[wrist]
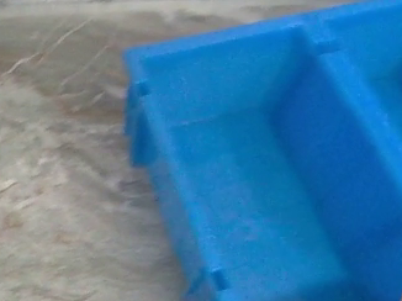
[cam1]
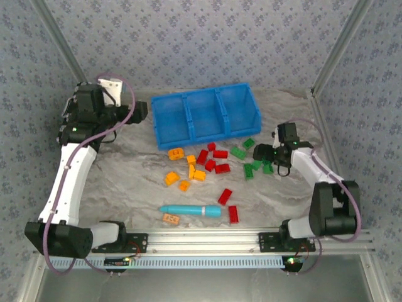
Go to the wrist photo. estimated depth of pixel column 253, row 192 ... 42.8 cm
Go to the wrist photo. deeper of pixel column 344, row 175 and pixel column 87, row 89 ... pixel column 87, row 89
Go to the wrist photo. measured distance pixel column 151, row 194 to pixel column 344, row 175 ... 15.5 cm
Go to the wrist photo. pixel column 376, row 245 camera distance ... 36.5 cm
